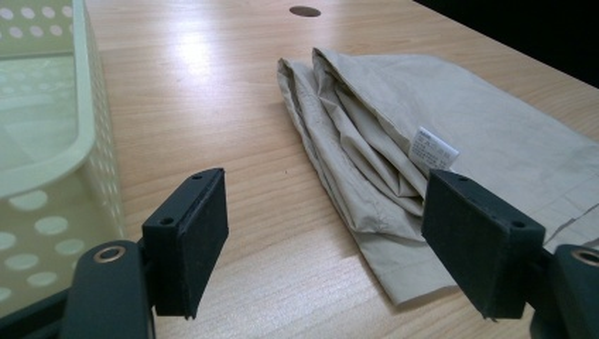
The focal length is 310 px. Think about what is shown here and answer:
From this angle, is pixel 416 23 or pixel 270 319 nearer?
pixel 270 319

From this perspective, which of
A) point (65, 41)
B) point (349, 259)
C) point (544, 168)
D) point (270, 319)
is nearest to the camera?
point (270, 319)

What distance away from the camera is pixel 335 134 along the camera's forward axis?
9.01 inches

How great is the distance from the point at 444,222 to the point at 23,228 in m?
0.13

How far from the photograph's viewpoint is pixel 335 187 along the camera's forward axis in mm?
189

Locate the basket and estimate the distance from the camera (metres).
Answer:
(50, 134), 0.216 metres

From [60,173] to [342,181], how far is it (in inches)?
5.27

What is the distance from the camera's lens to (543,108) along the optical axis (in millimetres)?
325

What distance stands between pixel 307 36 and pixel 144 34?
0.642 feet

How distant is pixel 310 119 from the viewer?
0.23 metres

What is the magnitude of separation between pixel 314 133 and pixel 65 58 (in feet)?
0.85

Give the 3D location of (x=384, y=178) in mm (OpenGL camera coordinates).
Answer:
(53, -6, -192)

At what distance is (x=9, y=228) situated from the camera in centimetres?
10.2

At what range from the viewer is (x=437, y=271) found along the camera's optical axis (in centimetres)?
16.4

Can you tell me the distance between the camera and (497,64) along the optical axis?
400 mm

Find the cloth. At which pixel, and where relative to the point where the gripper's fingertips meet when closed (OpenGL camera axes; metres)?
[440,119], offset (0.105, 0.049, -0.136)

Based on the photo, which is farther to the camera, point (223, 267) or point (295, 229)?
point (295, 229)

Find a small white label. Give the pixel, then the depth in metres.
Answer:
(433,149), 0.169 metres

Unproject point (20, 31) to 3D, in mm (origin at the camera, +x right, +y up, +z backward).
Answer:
(-251, 124, -275)

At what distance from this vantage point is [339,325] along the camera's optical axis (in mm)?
144
